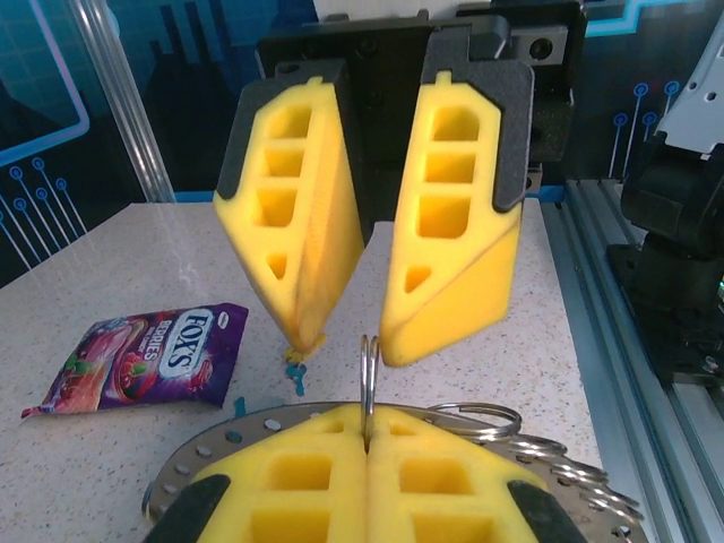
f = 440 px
Would you agree or disagree with calling it a mistake to say the candy packet at [174, 355] is left of the gripper from the camera's view?
1: agree 2: disagree
Answer:
2
Would a rule saying the gripper must be to the right of the blue-tagged key at [295, 370], in the camera's view, be satisfied?
1: no 2: yes
Answer:
2
Which side of the blue-tagged key at [295, 370], right or left in the camera view, faces away from the candy packet at [174, 355]?
1: right 2: left
Answer:
1
